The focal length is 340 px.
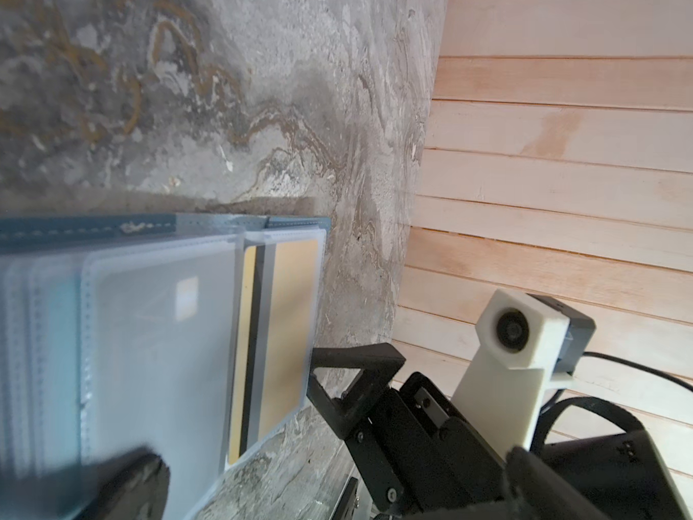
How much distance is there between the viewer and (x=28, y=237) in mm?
64

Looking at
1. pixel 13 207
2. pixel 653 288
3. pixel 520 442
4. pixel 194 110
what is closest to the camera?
pixel 13 207

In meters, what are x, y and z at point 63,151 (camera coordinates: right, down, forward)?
(-0.062, -0.022, 0.073)

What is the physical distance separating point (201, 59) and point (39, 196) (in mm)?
59

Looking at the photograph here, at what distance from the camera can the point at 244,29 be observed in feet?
0.388

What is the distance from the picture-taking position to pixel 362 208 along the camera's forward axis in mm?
279

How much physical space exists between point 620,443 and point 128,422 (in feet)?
0.834

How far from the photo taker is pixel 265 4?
12.7 cm

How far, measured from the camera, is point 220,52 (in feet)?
0.361

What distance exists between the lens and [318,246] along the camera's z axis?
0.171 m

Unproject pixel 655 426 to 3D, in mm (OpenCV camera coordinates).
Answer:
(471, 238, 536)

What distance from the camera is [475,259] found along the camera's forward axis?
22.62 inches

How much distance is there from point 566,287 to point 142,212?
59.6 cm

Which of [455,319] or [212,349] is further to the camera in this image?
[455,319]

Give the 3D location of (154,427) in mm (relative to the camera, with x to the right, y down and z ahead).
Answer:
(-52, 42, 90)

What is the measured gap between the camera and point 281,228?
5.59 inches

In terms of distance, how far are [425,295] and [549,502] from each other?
547mm

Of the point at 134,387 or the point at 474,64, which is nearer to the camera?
the point at 134,387

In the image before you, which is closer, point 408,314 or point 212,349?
point 212,349

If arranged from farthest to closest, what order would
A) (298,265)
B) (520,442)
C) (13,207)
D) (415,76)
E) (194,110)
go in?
(415,76) → (520,442) → (298,265) → (194,110) → (13,207)

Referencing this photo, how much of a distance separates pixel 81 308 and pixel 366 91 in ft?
0.715

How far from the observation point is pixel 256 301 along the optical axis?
131 millimetres

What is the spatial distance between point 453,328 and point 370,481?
44.1 cm
